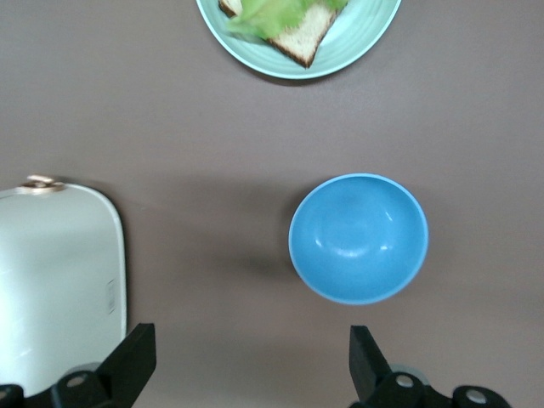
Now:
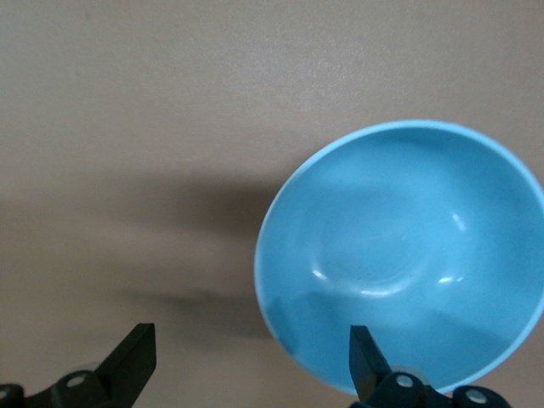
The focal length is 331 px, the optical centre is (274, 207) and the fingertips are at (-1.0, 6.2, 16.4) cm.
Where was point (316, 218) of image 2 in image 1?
[318, 215]
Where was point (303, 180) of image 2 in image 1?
[311, 198]
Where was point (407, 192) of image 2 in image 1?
[364, 203]
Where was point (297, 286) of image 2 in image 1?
[308, 250]
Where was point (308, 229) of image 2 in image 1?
[314, 221]
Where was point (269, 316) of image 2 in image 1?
[296, 264]
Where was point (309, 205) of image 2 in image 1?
[314, 209]
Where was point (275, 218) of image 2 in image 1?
[298, 216]
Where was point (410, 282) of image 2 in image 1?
[367, 249]
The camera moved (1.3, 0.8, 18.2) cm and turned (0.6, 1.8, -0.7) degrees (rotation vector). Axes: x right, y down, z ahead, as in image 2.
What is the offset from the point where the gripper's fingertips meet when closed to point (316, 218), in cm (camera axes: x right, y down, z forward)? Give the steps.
Match in image 1: (318, 215)
Lens distortion: small, but the shift is too small to rely on once the turn is undone
Depth by eye ~ 18.4 cm
Right of the camera = (x - centre x) * depth / focal length = (316 - 274) * 18.4 / 331 = 2.3 cm
Down from the camera = (y - centre y) * depth / focal length = (218 - 207) * 18.4 / 331 = 0.6 cm
From the fingertips = (right, down, depth) - fingertips = (2.3, 0.6, 18.4) - (-1.0, 6.2, 16.4) = (3.3, -5.6, 2.0) cm
Between the fingers? no
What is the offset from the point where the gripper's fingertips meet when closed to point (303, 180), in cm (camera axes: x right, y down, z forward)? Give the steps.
Match in image 1: (311, 198)
Lens distortion: small
Without the rotation = (311, 198) rotated by (-0.6, -1.8, 0.7) degrees = (301, 202)
Disparity in y = 202 - 180 = 22 px
Pixels from centre = 202 - 207 = -5 px
Depth = (focal length * move down - pixels from centre * move ahead) / disparity = (331 * 0.8 - (-5) * 18.2) / 22 = (264.8 - (-91)) / 22 = 355.8 / 22 = 16.2 cm
Right of the camera = (x - centre x) * depth / focal length = (303 - 274) * 16.2 / 331 = 1.4 cm
Down from the camera = (y - centre y) * depth / focal length = (180 - 207) * 16.2 / 331 = -1.3 cm
From the fingertips = (right, down, depth) - fingertips = (1.4, -1.3, 16.2) - (-1.0, 6.2, 16.4) = (2.4, -7.5, -0.2) cm
Between the fingers? no
